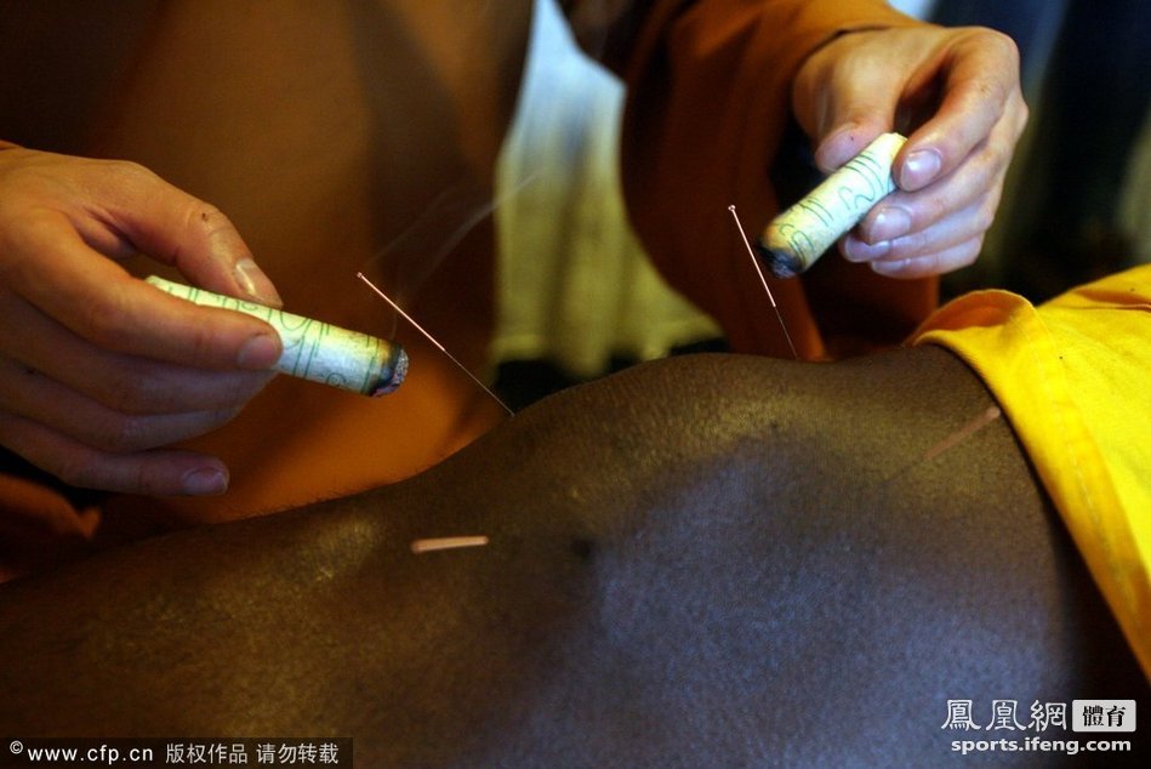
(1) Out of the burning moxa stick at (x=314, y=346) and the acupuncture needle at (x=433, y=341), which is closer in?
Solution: burning moxa stick
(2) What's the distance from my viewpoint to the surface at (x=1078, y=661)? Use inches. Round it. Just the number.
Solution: 15
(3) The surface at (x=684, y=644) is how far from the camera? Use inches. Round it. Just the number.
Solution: 15
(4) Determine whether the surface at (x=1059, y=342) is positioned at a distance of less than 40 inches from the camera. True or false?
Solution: true
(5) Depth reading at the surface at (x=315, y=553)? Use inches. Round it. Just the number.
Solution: 16
